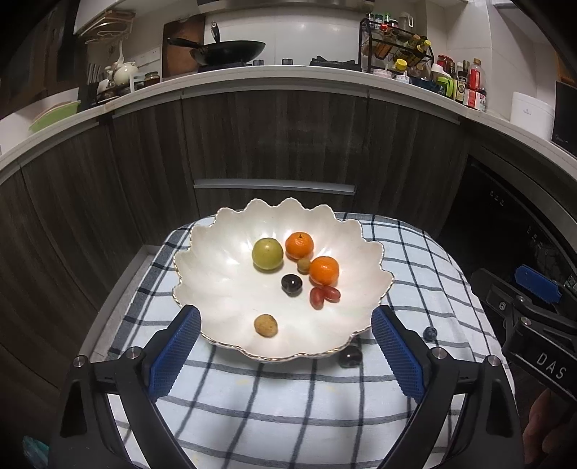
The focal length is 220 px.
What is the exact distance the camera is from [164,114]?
1.916ft

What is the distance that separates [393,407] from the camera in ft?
0.59

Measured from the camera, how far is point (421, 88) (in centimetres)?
44.8

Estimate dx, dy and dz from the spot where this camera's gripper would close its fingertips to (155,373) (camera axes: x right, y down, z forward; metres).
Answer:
(-0.046, 0.010, -0.072)

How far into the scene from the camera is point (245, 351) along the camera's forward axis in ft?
0.62

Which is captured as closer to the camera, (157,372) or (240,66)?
(157,372)

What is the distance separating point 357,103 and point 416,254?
474mm

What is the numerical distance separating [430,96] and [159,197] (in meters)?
1.06

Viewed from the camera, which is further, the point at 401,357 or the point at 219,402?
the point at 219,402

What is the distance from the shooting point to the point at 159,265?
0.34 meters

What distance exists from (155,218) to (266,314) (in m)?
0.87

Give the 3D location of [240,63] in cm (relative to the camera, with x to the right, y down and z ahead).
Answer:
(-17.6, -70.8, 63.3)

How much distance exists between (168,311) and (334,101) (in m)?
0.66

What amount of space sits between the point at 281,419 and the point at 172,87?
839 mm

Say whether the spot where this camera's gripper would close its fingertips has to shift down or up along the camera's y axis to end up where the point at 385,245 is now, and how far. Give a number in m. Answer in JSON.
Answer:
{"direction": "up", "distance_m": 0.036}

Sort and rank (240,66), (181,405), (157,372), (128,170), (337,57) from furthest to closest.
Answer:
(337,57), (128,170), (240,66), (181,405), (157,372)

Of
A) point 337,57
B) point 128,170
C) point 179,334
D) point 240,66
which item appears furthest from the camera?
point 337,57

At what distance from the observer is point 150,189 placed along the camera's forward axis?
0.78 meters

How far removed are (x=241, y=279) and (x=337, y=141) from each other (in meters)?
0.53

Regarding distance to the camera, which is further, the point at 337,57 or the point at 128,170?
the point at 337,57

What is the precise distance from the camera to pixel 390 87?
0.47 meters

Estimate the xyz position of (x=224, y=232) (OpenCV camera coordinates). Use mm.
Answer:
(-100, -21, 354)

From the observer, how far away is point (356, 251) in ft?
1.09

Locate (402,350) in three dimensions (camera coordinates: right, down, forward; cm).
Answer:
(4.7, 4.2, 7.3)

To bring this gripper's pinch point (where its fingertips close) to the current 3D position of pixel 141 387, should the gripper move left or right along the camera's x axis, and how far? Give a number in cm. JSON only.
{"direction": "left", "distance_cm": 4.5}

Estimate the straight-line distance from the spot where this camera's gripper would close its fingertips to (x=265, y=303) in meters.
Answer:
0.17

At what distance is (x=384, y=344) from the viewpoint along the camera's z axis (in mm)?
91
